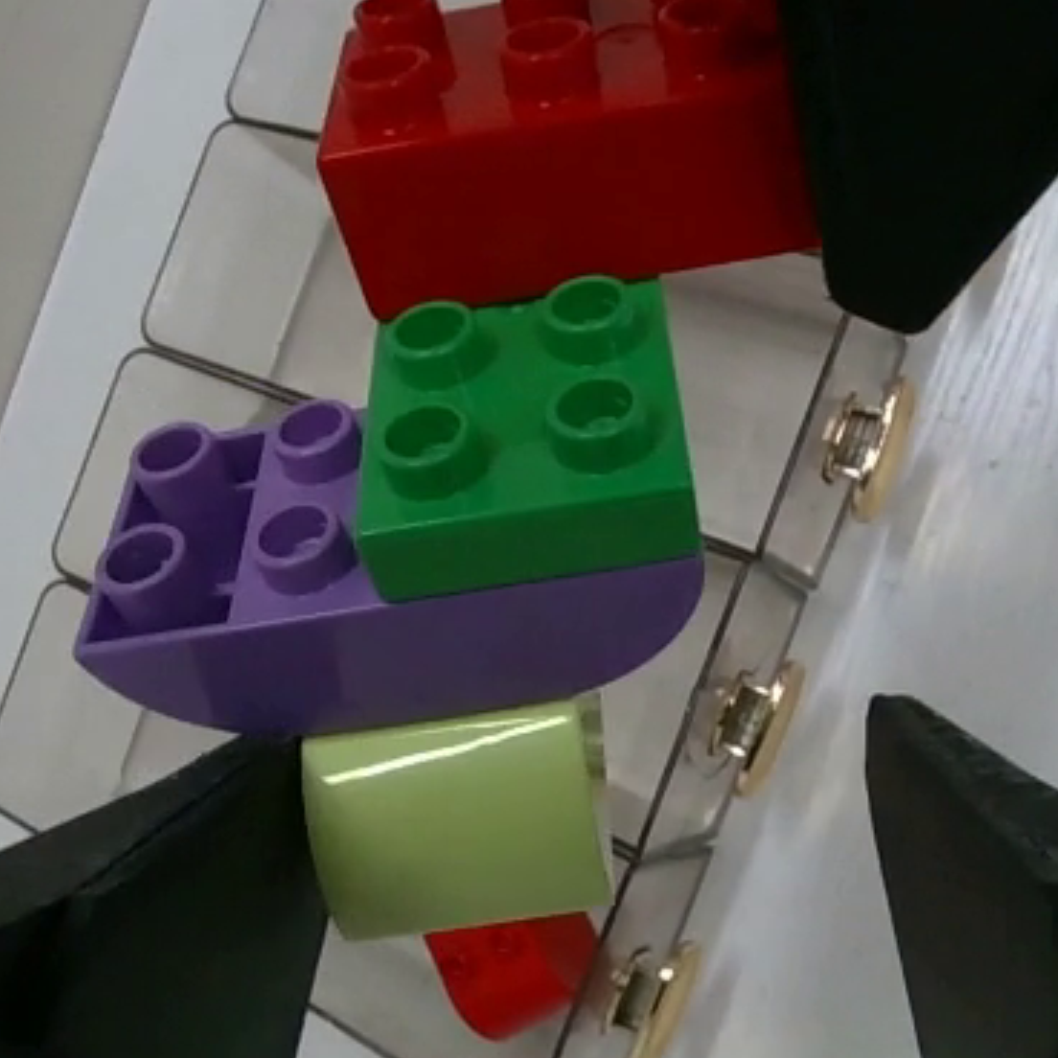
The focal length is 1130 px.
### Sliding the purple lego at column 240, row 619 toward the green brick at column 527, row 447? Push it left or right, as the camera sees it?
(A) left (B) right
B

### To push the purple lego at column 240, row 619 out of the shot without it ever being centred, should the camera turn right or left?
(A) left (B) right
B

